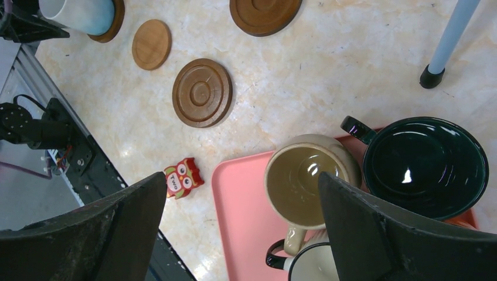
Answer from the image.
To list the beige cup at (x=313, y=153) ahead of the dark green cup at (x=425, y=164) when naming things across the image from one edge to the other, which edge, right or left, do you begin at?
left
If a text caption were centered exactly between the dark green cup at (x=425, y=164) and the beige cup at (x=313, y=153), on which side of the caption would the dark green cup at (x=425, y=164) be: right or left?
right
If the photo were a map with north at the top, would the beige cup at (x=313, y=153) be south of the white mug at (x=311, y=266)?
no
